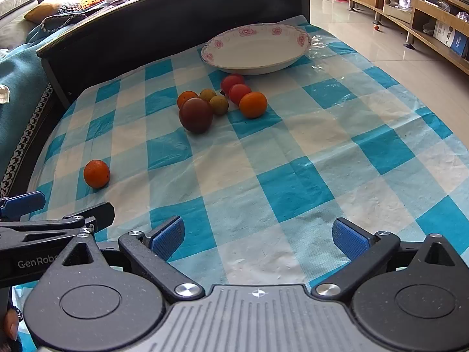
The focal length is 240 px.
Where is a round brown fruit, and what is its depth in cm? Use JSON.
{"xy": [218, 103], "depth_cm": 29.1}
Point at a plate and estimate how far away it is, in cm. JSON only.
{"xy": [257, 49], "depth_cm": 39.0}
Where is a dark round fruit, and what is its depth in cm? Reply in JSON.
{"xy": [196, 114], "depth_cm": 26.1}
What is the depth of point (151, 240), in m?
0.089
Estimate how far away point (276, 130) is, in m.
0.267
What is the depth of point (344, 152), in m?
0.235
